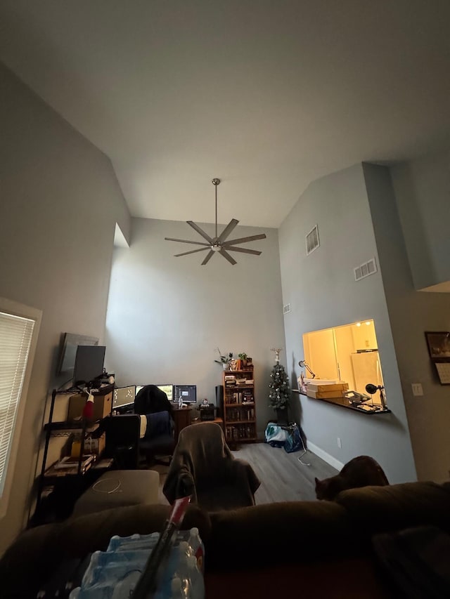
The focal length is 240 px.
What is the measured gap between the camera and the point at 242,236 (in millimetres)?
5746

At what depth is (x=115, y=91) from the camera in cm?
254

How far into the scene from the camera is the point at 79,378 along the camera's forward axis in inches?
104

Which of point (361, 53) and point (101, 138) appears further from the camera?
point (101, 138)

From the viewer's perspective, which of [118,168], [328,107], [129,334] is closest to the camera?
[328,107]

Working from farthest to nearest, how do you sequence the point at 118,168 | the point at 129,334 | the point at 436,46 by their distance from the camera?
the point at 129,334 > the point at 118,168 > the point at 436,46

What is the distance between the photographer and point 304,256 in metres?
4.54

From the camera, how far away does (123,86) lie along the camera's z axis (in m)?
2.49

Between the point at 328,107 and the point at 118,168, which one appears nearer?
the point at 328,107

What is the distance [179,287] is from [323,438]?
3853 millimetres

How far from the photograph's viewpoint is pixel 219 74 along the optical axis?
7.87ft

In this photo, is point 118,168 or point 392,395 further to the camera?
point 118,168

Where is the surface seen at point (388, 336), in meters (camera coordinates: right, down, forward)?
(1.86, 0.42, 2.68)

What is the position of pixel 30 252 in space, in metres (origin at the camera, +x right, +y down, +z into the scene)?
(-1.75, -0.42, 2.12)

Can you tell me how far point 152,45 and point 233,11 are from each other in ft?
2.51

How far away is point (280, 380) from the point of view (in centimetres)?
466

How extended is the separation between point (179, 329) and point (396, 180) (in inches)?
172

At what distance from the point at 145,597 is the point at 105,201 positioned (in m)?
4.25

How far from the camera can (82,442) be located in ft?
7.28

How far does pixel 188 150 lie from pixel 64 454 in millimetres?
4190

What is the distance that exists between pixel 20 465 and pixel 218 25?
4.12 meters

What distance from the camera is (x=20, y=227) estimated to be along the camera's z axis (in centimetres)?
201

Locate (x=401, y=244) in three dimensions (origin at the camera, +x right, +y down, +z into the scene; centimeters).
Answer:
(220, -69, 295)
